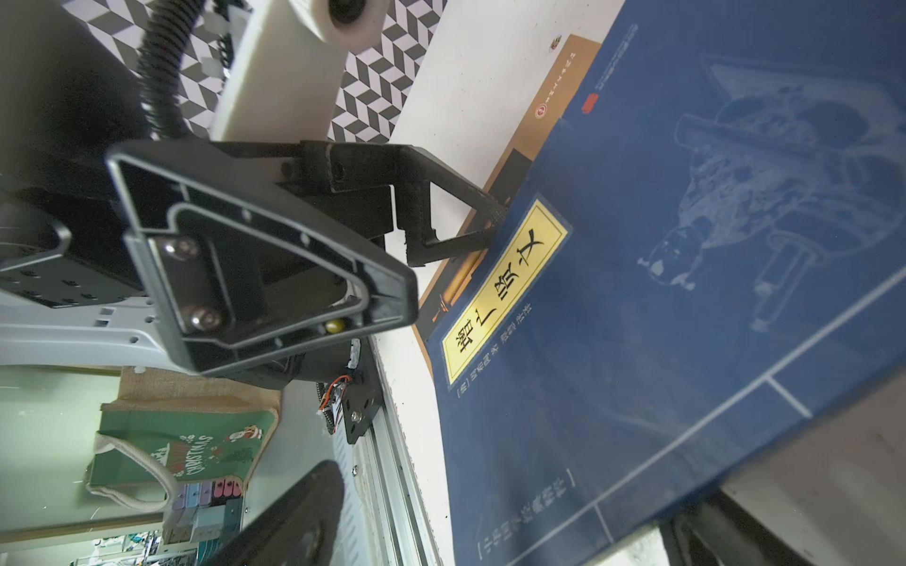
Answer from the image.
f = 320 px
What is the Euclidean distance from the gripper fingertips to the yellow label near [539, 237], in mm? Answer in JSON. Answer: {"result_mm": 90}
